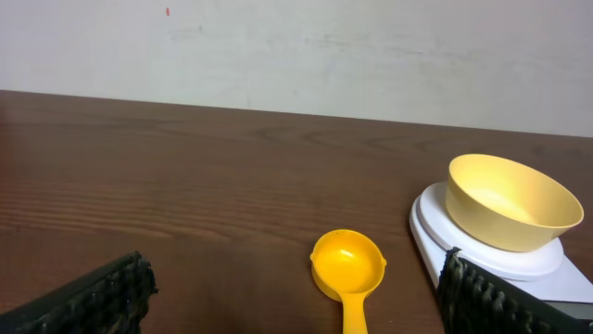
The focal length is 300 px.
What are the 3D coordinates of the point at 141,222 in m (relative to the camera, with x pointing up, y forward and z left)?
(-0.057, 0.314, 0.165)

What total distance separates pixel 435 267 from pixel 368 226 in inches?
3.37

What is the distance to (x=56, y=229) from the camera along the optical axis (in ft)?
0.965

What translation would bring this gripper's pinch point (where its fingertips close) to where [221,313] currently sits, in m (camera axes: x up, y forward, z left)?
(-0.083, 0.146, 0.061)

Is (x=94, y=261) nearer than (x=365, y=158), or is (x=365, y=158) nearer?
(x=94, y=261)

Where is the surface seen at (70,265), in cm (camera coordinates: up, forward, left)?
(-8.6, 26.2, 20.1)

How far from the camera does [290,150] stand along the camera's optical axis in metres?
0.472

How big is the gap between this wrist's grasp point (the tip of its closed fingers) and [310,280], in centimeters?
19.5

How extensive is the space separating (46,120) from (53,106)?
0.059m

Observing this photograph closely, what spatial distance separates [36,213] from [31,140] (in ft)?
0.587

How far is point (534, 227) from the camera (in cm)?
25.1

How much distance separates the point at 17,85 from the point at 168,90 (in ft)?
0.920

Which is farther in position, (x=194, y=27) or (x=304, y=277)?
(x=194, y=27)

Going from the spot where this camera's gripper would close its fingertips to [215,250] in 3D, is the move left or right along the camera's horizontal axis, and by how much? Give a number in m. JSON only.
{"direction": "left", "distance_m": 0.081}

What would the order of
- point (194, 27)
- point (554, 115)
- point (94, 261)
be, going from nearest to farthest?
point (94, 261) < point (194, 27) < point (554, 115)

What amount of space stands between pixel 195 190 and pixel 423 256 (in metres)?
0.267

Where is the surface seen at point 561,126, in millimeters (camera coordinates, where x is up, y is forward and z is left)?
(89, 649, -573)

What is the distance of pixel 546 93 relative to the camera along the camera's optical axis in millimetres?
607

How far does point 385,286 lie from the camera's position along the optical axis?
11.01 inches

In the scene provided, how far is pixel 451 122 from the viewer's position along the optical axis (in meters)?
0.633

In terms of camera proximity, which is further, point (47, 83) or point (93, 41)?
point (47, 83)

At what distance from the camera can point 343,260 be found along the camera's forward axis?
0.964 feet

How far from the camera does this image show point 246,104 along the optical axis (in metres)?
0.598

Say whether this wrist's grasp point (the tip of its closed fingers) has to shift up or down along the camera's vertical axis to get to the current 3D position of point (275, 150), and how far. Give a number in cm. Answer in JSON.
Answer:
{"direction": "up", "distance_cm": 6.0}

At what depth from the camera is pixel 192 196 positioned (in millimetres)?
358

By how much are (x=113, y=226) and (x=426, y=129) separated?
1.804 ft

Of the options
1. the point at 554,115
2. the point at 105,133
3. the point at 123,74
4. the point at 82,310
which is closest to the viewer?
the point at 82,310
